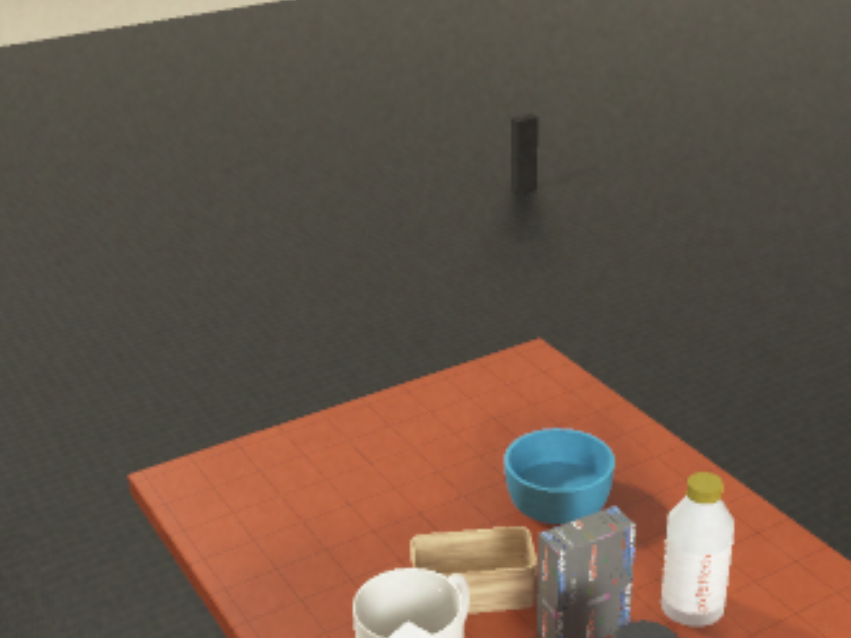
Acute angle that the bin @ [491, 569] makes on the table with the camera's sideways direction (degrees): 5
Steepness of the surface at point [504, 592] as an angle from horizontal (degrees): 90
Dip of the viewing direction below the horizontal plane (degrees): 29
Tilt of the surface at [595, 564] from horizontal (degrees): 90
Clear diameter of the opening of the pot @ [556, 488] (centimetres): 10.4
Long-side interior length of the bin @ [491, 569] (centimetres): 10.8
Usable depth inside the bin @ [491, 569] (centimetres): 4.6
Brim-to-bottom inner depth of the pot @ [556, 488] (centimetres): 3.7
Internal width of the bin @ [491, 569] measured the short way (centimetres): 5.8
